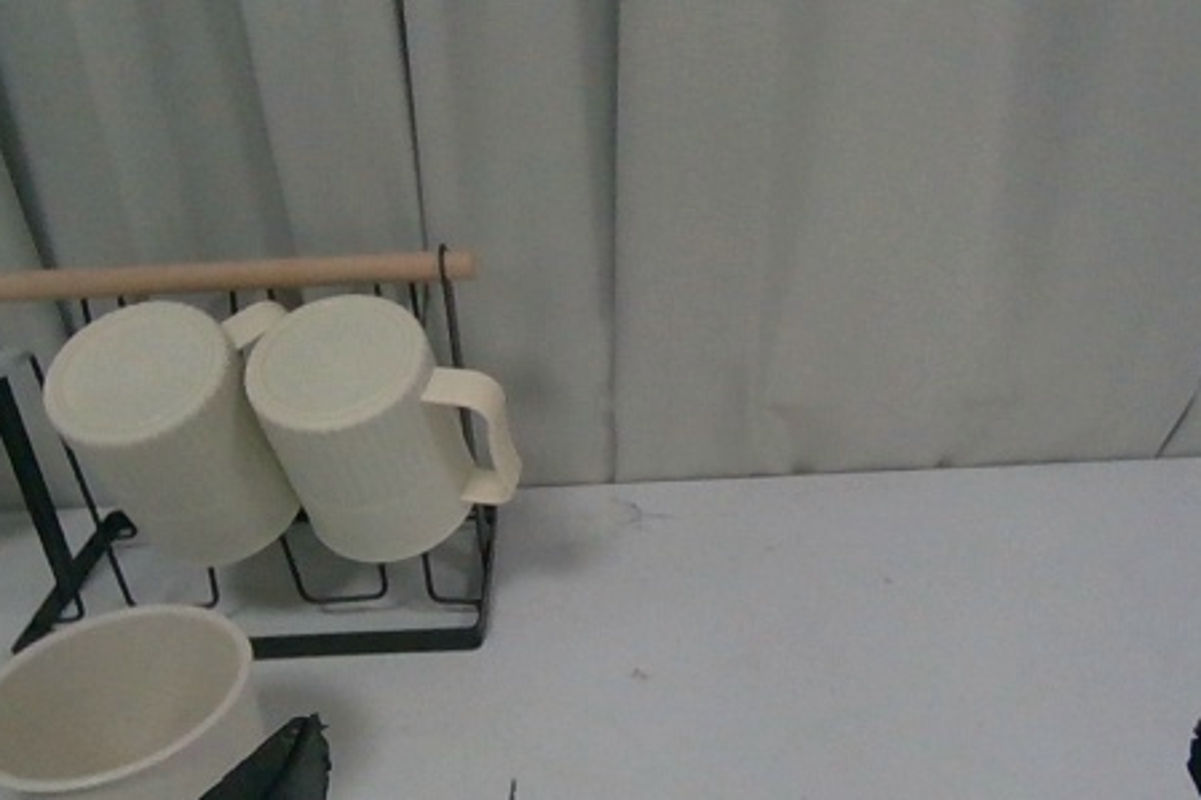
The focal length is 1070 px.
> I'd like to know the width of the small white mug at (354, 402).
around 8.6 centimetres
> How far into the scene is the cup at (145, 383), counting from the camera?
around 42.0 centimetres
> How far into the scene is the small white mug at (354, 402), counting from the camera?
around 41.7 centimetres
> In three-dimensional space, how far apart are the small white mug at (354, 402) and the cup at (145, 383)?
around 8.4 centimetres
